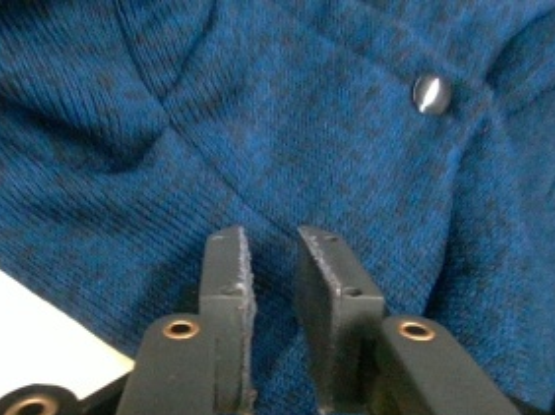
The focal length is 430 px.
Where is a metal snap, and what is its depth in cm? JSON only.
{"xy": [431, 95], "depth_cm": 15.7}
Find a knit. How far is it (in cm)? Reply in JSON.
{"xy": [309, 128], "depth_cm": 14.2}
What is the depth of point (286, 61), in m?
0.15
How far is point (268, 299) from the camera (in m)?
0.12
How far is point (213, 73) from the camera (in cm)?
13.3
